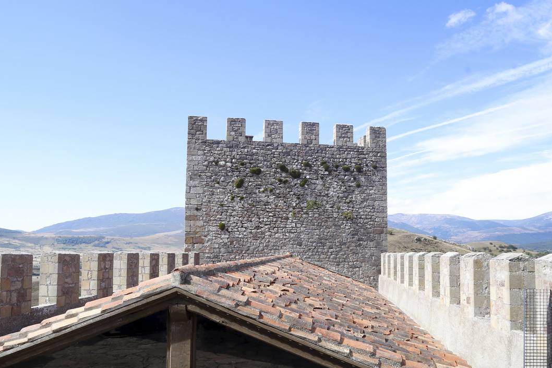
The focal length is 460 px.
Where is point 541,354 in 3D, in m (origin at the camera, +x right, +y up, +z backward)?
(2.03, -1.30, -3.39)

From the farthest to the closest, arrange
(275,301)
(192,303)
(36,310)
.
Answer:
1. (36,310)
2. (275,301)
3. (192,303)

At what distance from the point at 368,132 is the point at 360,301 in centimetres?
948

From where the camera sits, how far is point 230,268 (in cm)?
560

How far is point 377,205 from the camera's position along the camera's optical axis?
15.8 metres

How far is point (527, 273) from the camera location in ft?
12.5

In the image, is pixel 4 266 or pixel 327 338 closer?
pixel 327 338

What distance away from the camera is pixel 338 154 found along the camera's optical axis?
1584cm

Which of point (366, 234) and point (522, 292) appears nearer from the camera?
point (522, 292)

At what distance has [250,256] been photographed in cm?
1496

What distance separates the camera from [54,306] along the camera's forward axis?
6861 mm

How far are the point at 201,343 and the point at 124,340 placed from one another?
64cm

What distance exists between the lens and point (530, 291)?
3.60 metres

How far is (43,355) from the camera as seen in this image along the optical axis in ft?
12.6

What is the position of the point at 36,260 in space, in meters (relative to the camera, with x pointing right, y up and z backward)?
(-21.65, -6.93, -42.00)

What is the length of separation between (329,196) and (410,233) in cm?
4571

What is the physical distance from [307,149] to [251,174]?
2.11 meters

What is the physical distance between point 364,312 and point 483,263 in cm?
235

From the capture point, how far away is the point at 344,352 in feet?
11.3

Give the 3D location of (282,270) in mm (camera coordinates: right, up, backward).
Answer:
(122, -1580, -8352)

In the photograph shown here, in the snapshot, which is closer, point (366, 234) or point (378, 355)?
point (378, 355)

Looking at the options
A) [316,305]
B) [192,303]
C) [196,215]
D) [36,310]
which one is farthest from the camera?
[196,215]

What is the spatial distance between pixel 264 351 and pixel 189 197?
38.4 ft
